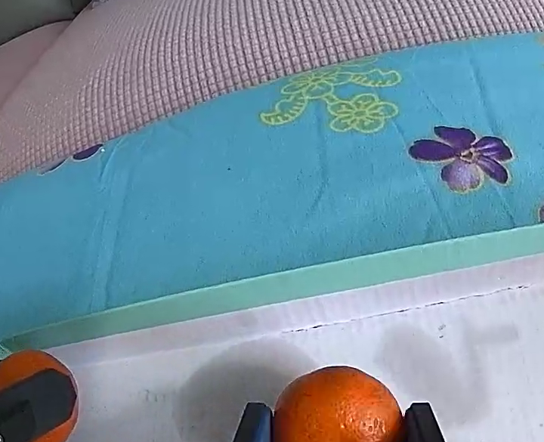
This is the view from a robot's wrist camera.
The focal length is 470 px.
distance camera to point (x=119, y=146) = 296mm.
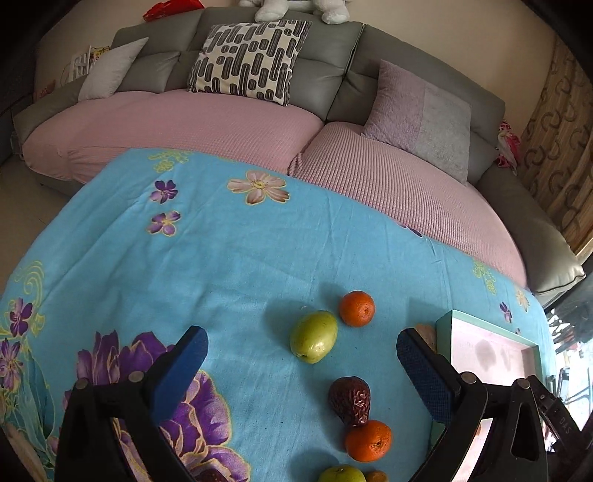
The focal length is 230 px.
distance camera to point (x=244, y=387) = 157mm.
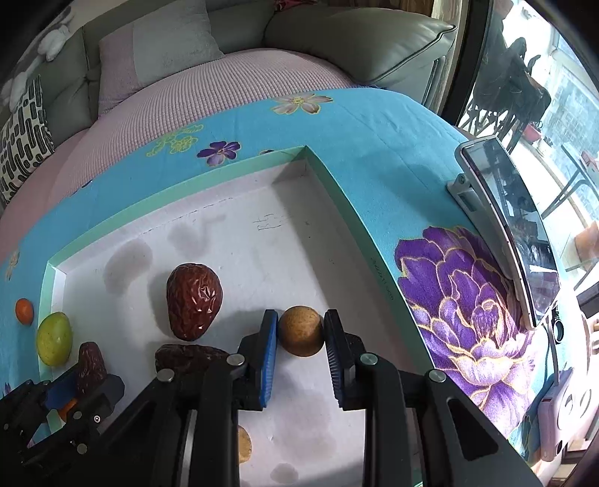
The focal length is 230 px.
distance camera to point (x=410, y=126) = 222mm.
